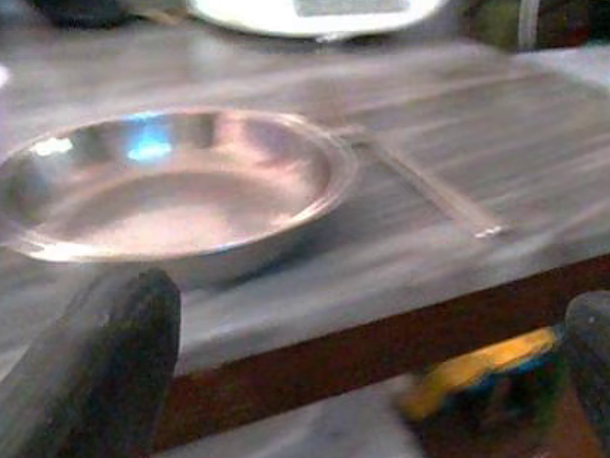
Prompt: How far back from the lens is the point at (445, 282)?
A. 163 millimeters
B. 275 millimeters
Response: B. 275 millimeters

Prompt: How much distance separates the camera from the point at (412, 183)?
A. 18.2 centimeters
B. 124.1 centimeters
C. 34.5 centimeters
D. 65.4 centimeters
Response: C. 34.5 centimeters

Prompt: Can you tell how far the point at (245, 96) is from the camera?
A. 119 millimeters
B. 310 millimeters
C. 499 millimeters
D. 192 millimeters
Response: C. 499 millimeters

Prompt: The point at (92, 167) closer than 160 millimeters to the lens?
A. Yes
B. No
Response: B. No

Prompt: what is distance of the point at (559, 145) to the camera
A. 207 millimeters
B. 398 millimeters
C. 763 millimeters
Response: B. 398 millimeters

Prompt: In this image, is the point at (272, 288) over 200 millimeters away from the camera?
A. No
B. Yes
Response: B. Yes

